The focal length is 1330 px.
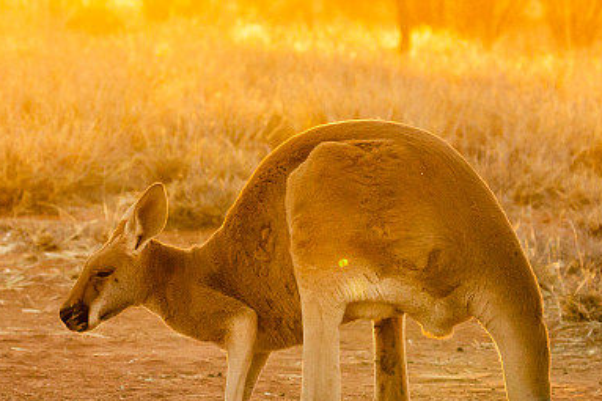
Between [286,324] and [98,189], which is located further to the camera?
[98,189]

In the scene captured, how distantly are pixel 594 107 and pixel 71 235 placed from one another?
510cm

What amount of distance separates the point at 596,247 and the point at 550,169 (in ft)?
7.15

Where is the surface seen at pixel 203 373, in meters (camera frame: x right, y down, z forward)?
(-0.41, 0.73, 5.66)

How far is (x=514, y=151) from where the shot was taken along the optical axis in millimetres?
10146

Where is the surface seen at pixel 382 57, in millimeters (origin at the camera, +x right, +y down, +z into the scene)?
(955, -1672, 15536)

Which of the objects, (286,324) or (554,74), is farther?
(554,74)

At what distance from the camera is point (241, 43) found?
16.8 m

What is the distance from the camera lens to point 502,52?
57.7ft

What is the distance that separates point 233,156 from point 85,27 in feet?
42.5

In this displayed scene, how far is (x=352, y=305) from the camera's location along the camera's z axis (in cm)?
383

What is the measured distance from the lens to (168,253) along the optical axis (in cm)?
436

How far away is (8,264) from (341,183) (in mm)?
4350

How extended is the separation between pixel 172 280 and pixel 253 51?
36.7ft

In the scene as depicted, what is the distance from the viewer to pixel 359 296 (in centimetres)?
375

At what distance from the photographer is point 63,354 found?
19.4 feet

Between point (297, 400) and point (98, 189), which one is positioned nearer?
point (297, 400)

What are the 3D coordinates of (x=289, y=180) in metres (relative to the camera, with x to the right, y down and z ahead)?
(-0.03, -0.06, 3.93)

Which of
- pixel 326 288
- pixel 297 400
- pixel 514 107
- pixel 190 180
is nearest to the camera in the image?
pixel 326 288

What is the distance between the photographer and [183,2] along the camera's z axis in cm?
2982

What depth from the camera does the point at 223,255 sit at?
167 inches

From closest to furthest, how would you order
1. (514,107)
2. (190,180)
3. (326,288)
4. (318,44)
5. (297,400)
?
(326,288)
(297,400)
(190,180)
(514,107)
(318,44)

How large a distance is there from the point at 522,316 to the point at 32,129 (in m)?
7.11
